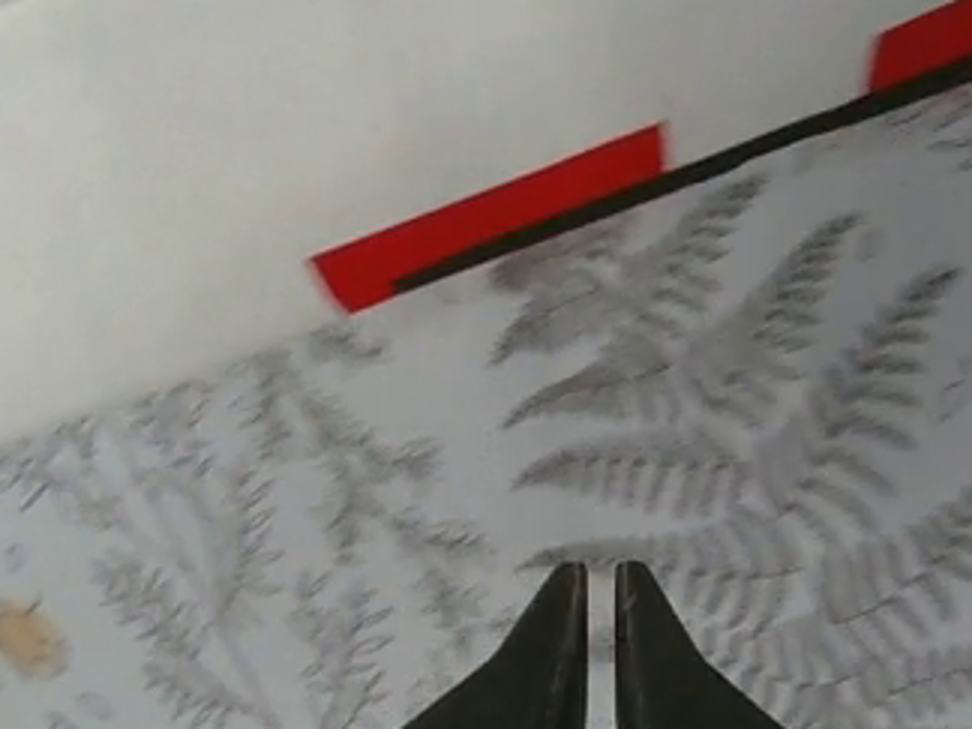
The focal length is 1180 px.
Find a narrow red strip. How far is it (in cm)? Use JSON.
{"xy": [364, 271], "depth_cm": 22.8}
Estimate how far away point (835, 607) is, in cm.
23.0
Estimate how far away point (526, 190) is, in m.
0.217
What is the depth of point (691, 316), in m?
0.218
